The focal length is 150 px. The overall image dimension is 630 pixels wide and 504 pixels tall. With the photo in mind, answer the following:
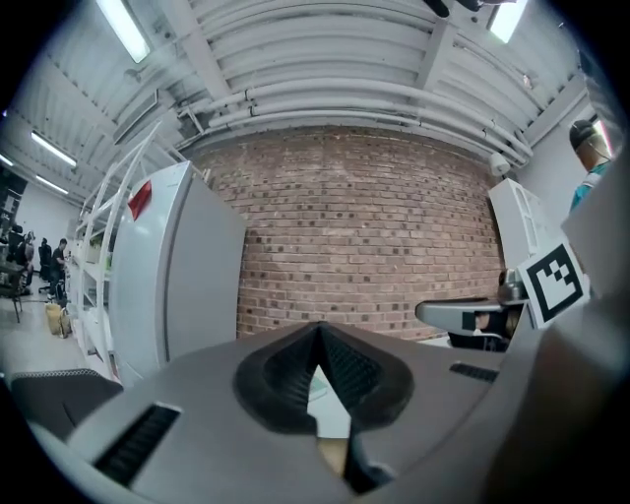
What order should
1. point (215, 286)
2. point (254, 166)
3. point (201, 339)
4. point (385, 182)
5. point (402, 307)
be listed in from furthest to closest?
point (254, 166) > point (385, 182) > point (402, 307) > point (215, 286) > point (201, 339)

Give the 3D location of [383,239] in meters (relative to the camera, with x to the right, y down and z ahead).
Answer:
(0.432, -0.082, 0.900)

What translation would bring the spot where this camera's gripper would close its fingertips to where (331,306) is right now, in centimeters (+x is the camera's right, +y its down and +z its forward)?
(8.3, 26.6, 73.2)

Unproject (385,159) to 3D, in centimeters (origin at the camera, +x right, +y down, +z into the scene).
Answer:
(56.3, -75.1, 102.4)

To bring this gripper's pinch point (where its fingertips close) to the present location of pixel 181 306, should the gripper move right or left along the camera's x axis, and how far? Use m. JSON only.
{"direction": "left", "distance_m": 0.503}

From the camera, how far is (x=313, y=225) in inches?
37.24

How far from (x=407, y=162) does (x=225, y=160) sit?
5.254ft

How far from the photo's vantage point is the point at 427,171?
0.987 m

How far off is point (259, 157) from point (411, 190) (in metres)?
1.267

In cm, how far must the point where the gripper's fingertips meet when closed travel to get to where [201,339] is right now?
70.9

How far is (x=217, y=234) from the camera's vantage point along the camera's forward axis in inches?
24.85

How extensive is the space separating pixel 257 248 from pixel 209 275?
39.3 centimetres

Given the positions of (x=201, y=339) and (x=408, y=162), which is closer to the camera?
(x=201, y=339)

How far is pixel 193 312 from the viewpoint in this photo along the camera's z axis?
47.3 cm

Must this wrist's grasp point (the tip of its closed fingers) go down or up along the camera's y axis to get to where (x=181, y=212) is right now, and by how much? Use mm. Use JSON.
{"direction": "up", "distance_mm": 200}

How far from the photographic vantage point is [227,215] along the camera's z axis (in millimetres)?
703

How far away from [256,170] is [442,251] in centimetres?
153.3

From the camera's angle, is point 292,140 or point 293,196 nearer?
point 293,196

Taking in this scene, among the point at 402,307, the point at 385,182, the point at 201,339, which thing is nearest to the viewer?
the point at 201,339

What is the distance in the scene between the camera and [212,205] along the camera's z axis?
0.578 m

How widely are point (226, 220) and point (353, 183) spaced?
33.83 inches

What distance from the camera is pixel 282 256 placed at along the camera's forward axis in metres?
0.919

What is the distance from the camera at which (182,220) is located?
42.8 cm

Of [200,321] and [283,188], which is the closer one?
[200,321]

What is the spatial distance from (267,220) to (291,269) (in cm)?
37.6

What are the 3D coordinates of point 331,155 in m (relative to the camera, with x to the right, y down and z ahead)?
(0.123, -0.779, 1.057)

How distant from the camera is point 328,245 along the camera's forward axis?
91.6 cm
